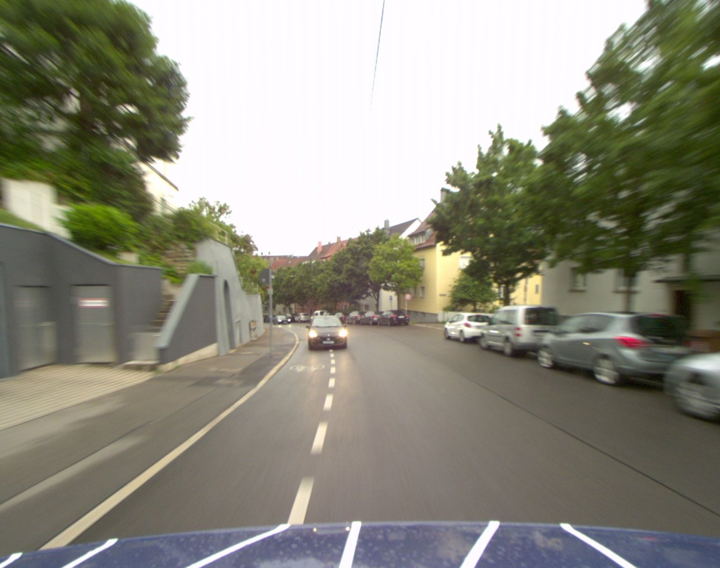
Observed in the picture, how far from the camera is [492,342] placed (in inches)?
624

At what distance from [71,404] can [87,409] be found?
596 millimetres

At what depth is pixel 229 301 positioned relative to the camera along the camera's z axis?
16831mm

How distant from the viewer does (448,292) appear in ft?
128

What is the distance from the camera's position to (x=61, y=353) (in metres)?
9.75

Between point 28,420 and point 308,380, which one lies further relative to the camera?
point 308,380

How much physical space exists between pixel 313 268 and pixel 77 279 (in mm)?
59959

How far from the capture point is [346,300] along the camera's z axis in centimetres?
6206

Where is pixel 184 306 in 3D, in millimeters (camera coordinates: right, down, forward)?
(-4864, 661, 11206)

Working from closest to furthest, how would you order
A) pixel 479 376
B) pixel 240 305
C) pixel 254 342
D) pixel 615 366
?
pixel 615 366 < pixel 479 376 < pixel 240 305 < pixel 254 342

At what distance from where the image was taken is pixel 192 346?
11.7 meters

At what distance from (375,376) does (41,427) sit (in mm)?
6800

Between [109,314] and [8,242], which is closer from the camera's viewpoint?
[8,242]

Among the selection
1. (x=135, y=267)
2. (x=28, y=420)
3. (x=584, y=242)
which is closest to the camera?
(x=28, y=420)

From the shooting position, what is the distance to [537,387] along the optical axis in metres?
8.52

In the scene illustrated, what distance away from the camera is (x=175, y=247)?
13780mm

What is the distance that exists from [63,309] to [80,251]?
1.47 m

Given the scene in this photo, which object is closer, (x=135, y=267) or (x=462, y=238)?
(x=135, y=267)

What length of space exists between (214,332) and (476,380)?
880 cm

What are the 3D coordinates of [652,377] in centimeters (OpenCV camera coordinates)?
(568, 185, 783)

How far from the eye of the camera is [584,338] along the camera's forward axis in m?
9.52

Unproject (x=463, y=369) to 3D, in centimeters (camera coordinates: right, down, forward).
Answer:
(280, 237, 1095)

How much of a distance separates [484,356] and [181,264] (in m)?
11.1
